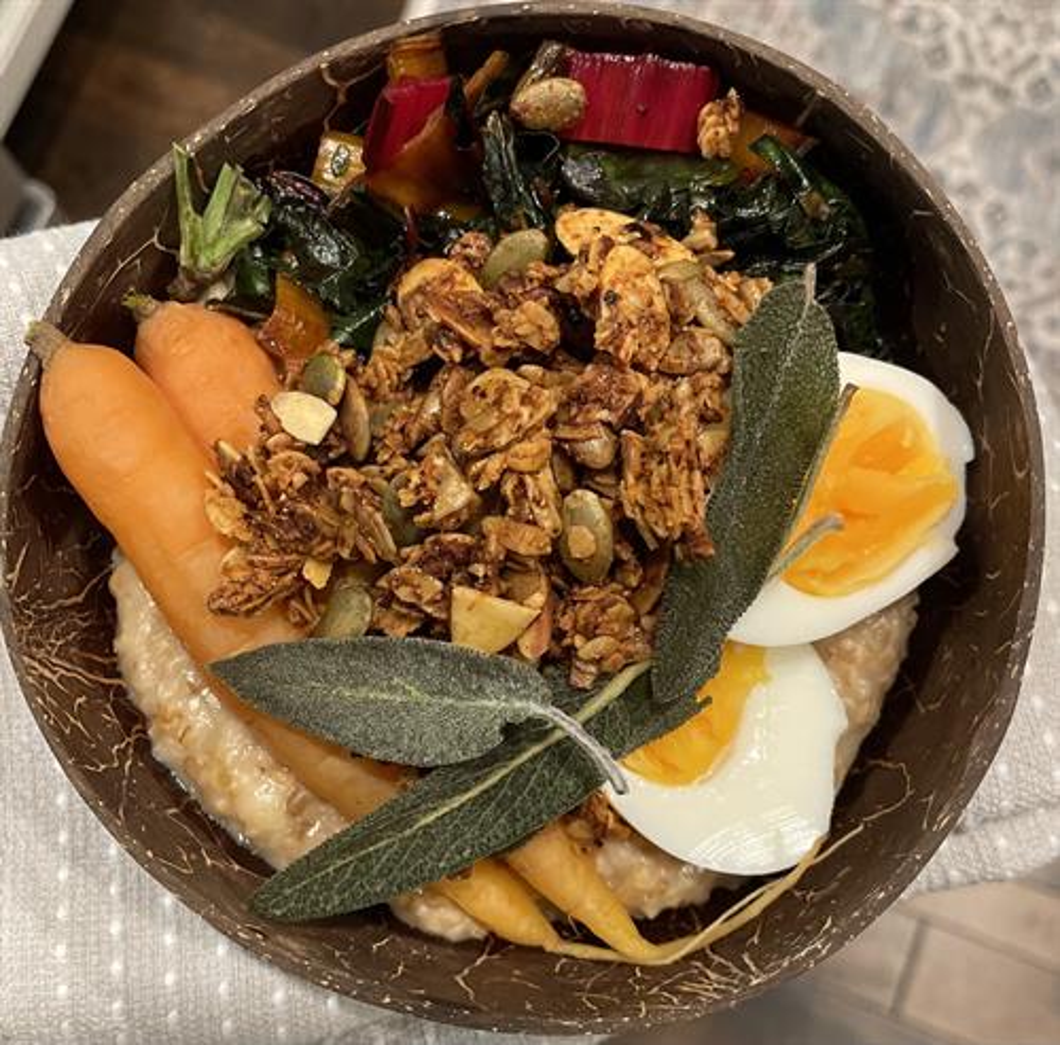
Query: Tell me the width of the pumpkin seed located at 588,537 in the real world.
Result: Roughly 8 millimetres
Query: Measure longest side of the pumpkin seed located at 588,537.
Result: Roughly 13 millimetres
